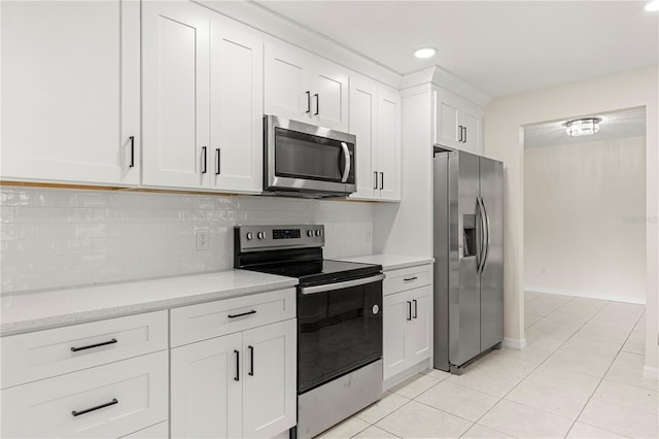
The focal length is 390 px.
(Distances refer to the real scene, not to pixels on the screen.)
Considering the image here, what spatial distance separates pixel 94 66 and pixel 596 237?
684 centimetres

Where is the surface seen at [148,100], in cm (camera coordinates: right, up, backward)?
(-85, 56, -185)

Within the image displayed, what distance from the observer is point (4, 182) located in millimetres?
1666

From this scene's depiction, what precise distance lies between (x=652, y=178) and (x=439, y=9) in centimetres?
226

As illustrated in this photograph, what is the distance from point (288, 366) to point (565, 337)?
3418 millimetres

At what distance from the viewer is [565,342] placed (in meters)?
3.96

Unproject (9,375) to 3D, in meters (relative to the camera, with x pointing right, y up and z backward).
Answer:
(-1.04, -0.51, -1.27)

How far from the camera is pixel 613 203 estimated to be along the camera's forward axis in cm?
589

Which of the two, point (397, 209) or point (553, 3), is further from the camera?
point (397, 209)

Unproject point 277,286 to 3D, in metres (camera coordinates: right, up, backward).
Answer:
(-0.27, -0.35, -2.04)

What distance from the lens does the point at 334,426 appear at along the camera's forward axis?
7.83 ft

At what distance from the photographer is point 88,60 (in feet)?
5.49

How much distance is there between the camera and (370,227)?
143 inches

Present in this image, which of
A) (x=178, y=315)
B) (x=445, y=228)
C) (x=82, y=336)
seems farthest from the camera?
(x=445, y=228)

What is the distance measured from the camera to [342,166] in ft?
9.01

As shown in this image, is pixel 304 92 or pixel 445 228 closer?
pixel 304 92

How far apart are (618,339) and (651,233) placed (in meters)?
1.54

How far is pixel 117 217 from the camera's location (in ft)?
6.66

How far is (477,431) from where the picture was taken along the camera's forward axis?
2311 mm

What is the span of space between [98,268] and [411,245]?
236cm

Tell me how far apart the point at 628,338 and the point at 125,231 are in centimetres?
482

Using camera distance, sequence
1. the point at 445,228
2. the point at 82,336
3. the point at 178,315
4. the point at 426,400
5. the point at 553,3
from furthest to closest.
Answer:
the point at 445,228 > the point at 426,400 > the point at 553,3 > the point at 178,315 > the point at 82,336

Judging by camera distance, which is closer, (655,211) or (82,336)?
(82,336)
